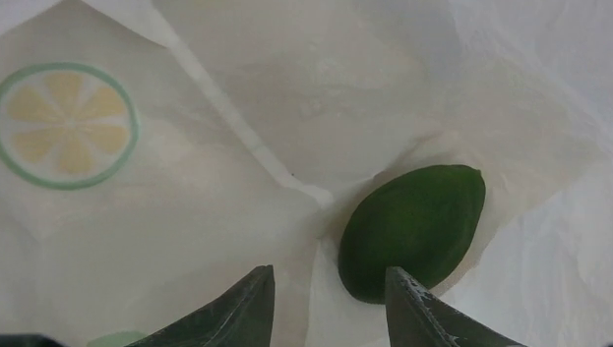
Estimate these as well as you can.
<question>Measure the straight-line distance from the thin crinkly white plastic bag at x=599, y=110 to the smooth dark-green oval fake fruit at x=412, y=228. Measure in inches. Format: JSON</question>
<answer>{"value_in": 8.5}</answer>
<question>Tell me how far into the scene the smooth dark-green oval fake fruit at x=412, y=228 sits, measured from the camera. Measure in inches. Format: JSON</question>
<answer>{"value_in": 8.1}</answer>
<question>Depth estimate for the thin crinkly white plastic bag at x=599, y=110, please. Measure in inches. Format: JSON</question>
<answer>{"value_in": 12.3}</answer>
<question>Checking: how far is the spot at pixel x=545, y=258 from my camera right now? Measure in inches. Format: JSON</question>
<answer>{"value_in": 10.9}</answer>
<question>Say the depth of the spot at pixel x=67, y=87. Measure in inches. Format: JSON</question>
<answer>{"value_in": 8.9}</answer>
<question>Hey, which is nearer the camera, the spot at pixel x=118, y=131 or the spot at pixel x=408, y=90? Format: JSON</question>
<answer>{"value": "spot at pixel x=118, y=131"}</answer>
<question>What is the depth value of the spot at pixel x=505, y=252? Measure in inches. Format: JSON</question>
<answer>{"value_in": 10.7}</answer>
